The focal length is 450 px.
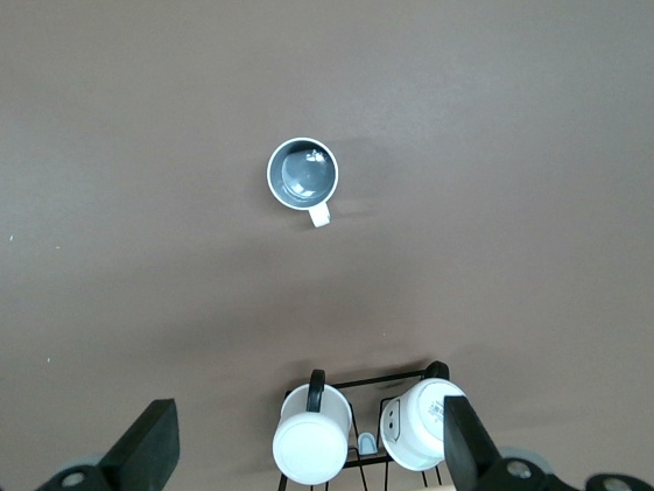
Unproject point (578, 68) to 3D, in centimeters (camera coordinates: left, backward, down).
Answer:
(-32.7, -57.0, -23.1)

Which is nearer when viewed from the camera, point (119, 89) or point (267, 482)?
point (119, 89)

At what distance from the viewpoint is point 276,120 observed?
1.968 feet

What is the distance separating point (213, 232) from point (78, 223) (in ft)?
0.62

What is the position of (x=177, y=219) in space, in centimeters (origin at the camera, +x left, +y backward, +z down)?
(20.6, -62.9, -3.6)

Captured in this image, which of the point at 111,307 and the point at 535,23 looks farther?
the point at 111,307

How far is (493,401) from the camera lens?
2.154 feet

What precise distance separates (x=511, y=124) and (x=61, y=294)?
2.197ft

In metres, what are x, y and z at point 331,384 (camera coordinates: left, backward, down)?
(-0.007, -0.663, 0.203)

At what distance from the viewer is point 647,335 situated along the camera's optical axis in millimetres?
628

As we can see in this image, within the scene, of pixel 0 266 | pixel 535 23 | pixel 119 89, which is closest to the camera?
pixel 535 23

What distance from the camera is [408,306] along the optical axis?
63.7 centimetres

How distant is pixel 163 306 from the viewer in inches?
25.66

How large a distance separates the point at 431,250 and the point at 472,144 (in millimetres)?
152

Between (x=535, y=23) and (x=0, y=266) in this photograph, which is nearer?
(x=535, y=23)

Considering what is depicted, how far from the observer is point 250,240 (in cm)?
63.0

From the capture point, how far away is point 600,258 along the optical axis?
61.2 cm

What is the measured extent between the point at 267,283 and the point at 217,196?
0.14 m

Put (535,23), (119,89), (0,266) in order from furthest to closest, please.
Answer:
(0,266)
(119,89)
(535,23)

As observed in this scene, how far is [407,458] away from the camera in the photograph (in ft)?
1.78

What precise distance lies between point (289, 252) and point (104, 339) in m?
0.30

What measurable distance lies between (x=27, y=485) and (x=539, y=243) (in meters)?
0.85

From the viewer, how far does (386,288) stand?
0.63m
